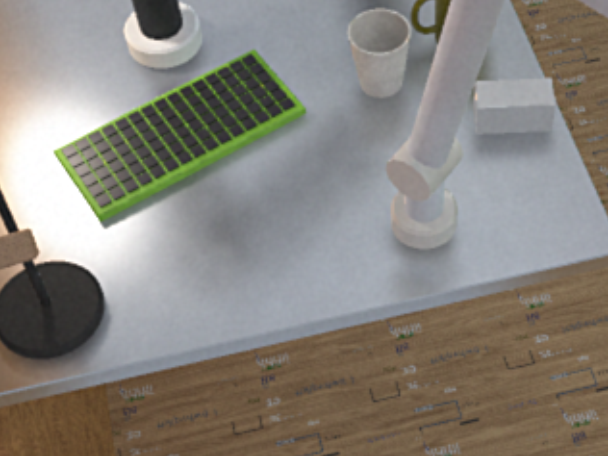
Estimate the distance from the camera to the cup at pixel [380, 37]. Report lengths in m. Round it. Number only. -> 1.5
Give me the depth of the spot at [49, 272]. Report lengths in m. Round it. Number only. -> 1.4
What's the as-the-crow-flies distance from the keyboard at pixel [177, 133] to the box at pixel [514, 106], in m? Round it. Number only. -> 0.4
How far back from the lens is the box at pixel [514, 106], in m? Round it. Number only. -> 1.4
